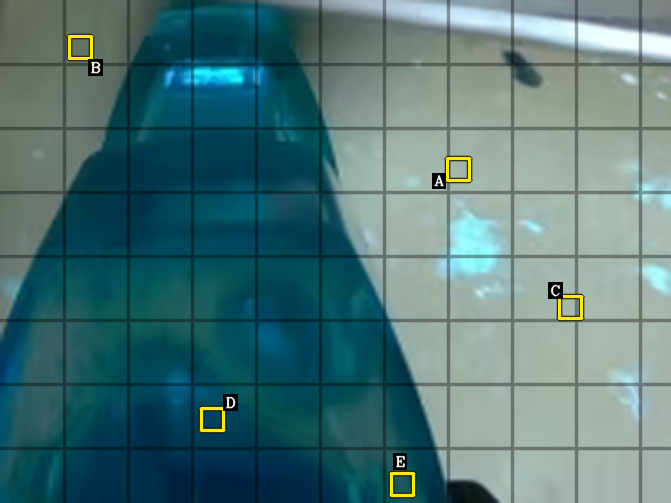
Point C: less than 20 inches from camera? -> yes
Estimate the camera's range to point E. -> 2.5 inches
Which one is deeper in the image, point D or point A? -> point A
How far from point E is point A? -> 6.3 inches
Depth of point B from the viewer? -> 8.1 inches
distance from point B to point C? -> 4.4 inches
